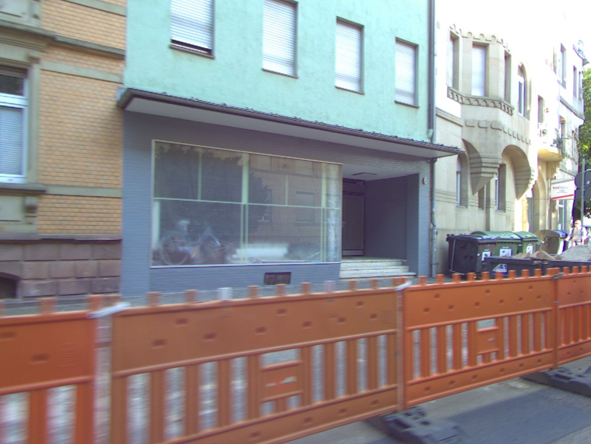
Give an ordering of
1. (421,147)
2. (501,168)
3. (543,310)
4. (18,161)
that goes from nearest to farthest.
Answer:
(543,310)
(18,161)
(421,147)
(501,168)

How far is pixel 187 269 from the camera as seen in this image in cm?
873

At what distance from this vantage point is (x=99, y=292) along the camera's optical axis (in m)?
7.73

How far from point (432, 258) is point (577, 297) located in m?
8.49

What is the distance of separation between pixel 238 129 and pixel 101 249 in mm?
3901

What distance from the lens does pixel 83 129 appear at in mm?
7613

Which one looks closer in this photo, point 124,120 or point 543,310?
point 543,310

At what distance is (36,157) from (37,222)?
111 cm

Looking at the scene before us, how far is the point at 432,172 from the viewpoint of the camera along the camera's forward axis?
1332 cm

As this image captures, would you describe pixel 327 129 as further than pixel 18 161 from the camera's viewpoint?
Yes

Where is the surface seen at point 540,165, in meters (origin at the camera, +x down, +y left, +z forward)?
(-2.70, -12.14, 21.27)

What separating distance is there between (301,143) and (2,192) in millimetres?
6469

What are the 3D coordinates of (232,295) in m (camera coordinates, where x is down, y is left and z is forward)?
(1.52, 1.37, 8.82)

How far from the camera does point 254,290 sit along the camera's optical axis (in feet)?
30.4

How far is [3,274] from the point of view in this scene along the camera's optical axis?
6.87m

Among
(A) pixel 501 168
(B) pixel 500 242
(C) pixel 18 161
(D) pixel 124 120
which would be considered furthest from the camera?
(A) pixel 501 168

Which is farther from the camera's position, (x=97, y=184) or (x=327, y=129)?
(x=327, y=129)

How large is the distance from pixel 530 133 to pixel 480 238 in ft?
26.6

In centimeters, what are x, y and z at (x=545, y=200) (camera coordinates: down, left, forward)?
(-112, -1352, 2319)

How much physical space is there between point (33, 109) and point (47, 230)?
6.84 ft

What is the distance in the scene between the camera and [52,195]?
7298 millimetres

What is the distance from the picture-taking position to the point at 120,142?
7986 mm

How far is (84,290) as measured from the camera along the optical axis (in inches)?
299
